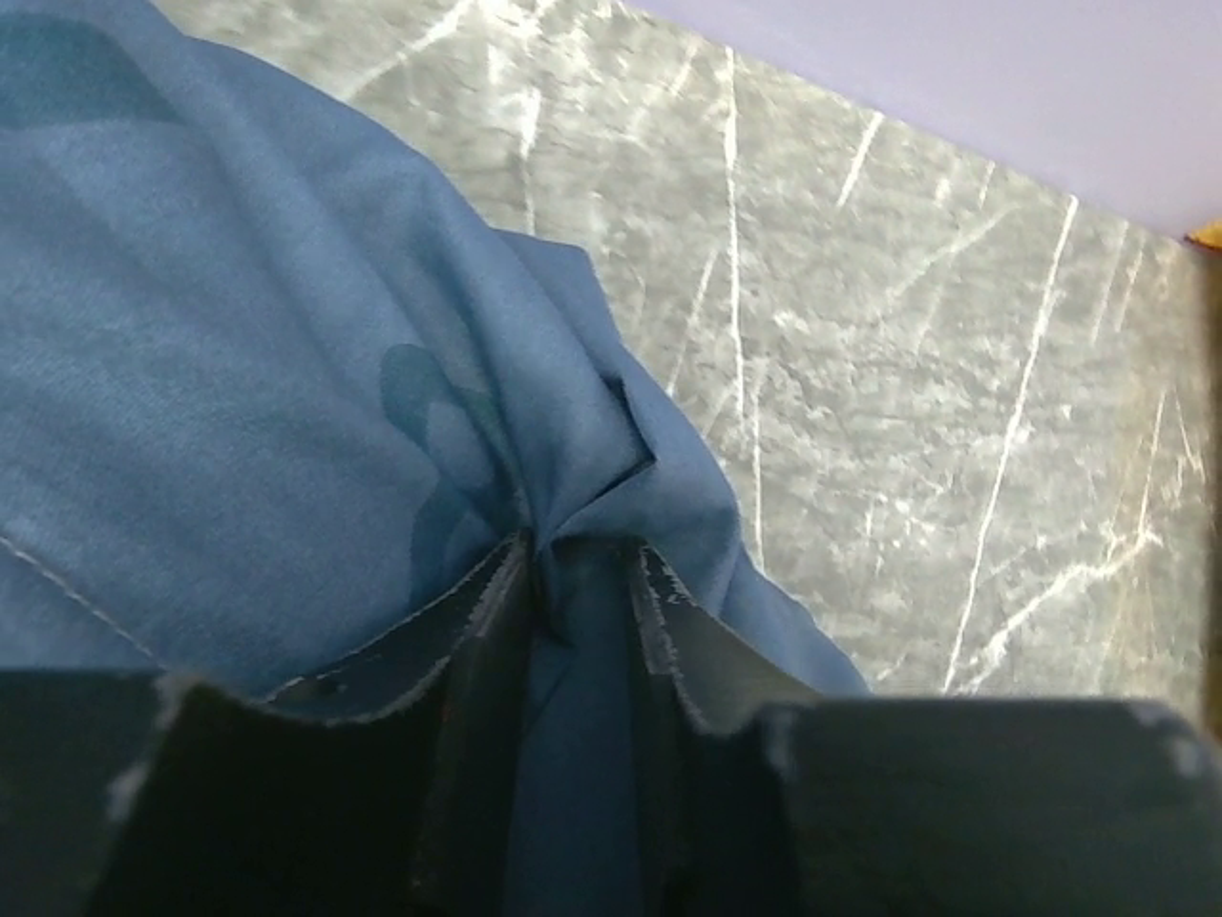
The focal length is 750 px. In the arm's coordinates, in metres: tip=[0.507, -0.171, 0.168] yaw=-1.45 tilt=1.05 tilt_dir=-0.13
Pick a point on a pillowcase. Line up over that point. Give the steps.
Pillowcase: at (287, 383)
Spot straight below the gripper: (563, 551)
Gap right in the image ≈ -0.056 m
Gap up in the image ≈ 0.036 m
Image right, in the arm's axes = (cos(yaw), sin(yaw)) = (cos(-1.45), sin(-1.45)) = (0.121, -0.993)
Image up, in the arm's axes = (-sin(yaw), cos(yaw)) = (0.993, 0.121)
Move = gap right × image right + gap up × image up = -0.056 × (0.121, -0.993) + 0.036 × (0.993, 0.121) = (0.029, 0.060) m
Target = tip + move = (0.507, -0.171) + (0.029, 0.060) = (0.536, -0.111) m
Distance to move = √(0.029² + 0.060²) = 0.067 m
Lined up before the move (within 0.02 m)? 0.067 ≥ 0.02, so no
